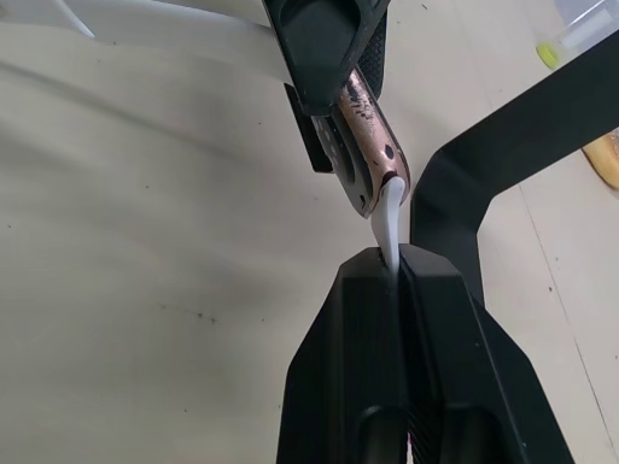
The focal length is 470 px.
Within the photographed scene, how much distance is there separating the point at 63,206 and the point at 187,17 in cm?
8.7

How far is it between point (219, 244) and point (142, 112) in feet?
0.20

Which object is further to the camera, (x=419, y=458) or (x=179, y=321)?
(x=179, y=321)

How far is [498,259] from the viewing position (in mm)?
301

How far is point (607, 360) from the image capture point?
1.080ft

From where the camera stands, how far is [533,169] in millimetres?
262

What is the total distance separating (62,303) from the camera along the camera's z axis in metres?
0.14

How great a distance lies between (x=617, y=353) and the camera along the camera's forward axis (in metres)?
0.34

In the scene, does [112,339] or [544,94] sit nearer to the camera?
[112,339]

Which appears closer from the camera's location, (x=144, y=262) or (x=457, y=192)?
(x=144, y=262)

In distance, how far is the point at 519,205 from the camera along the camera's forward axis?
350mm

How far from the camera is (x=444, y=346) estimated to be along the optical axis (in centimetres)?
6.3

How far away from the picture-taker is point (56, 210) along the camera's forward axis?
6.03 inches

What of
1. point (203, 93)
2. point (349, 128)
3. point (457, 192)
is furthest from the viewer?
point (457, 192)

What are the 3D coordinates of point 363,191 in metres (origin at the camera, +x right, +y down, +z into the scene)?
(0.010, -0.008, 0.089)

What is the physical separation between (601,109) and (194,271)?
7.89 inches

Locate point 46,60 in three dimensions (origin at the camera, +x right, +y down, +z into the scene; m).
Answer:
(-0.094, -0.061, 0.174)

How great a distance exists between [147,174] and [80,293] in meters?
0.05

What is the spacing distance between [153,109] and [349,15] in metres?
0.13

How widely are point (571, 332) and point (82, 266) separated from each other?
0.991 ft

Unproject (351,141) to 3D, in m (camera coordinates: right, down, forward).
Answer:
(0.008, -0.017, 0.089)

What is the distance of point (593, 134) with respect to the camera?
0.765ft

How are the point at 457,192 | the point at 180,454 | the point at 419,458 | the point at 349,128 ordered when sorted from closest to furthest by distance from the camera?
the point at 419,458 < the point at 349,128 < the point at 180,454 < the point at 457,192
